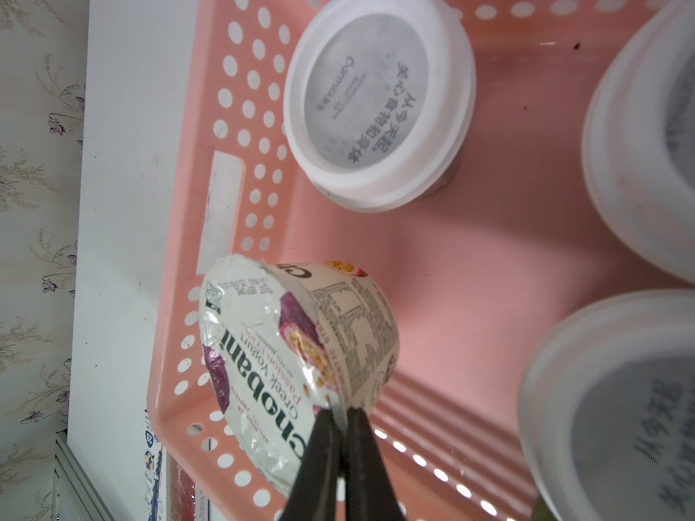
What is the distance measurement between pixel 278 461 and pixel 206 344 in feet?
0.180

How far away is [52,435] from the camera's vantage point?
501mm

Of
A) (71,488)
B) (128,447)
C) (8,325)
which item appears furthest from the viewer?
(71,488)

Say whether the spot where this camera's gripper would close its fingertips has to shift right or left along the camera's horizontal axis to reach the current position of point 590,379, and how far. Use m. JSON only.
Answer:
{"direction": "right", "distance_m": 0.064}

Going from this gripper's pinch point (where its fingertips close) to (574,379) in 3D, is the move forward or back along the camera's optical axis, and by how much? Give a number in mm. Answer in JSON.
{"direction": "back", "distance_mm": 19}

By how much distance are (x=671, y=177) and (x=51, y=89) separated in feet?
2.062

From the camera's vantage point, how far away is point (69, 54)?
1.316 ft

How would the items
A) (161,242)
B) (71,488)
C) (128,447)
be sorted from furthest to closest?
(71,488) → (128,447) → (161,242)

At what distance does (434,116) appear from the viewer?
0.310ft

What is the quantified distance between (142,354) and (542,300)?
0.405 meters

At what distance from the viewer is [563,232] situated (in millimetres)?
140

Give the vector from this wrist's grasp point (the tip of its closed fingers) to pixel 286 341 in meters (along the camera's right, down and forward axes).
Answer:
(-0.017, -0.025, 0.001)

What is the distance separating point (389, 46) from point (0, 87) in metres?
0.549

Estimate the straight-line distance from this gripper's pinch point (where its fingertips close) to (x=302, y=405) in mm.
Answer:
12

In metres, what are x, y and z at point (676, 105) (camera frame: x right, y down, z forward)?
(0.076, -0.033, 0.070)

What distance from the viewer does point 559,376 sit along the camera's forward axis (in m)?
0.079

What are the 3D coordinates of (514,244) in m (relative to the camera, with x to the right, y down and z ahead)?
(0.083, -0.008, 0.150)

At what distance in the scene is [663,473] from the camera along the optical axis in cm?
7.5

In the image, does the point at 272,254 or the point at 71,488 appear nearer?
the point at 272,254

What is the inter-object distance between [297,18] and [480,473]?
265 mm

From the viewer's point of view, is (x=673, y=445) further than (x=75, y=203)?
No

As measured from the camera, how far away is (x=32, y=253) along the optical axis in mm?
423

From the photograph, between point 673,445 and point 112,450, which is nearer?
point 673,445

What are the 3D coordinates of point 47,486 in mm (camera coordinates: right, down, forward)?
(-553, 387, 512)

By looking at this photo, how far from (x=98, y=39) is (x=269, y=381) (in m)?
0.498

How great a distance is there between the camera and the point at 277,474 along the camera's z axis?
107mm

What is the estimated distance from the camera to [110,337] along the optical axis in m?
0.383
